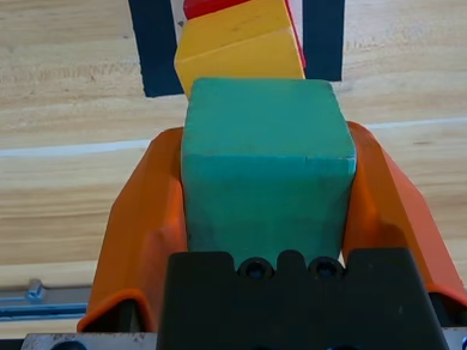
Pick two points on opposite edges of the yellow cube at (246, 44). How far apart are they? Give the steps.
Real size: about 3.9 cm
Edge pixels: (175, 61), (294, 34)
Size in the image = sqrt((294 - 175)^2 + (61 - 34)^2) = 122 px
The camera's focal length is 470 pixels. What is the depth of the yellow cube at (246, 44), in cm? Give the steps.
Distance = focal length * real size / size in the image = 470 * 3.9 / 122 = 15.0 cm
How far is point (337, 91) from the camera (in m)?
0.246
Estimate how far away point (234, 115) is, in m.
0.122
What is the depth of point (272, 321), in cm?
6.8
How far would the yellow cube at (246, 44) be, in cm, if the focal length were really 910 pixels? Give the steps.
Distance = focal length * real size / size in the image = 910 * 3.9 / 122 = 29.1 cm
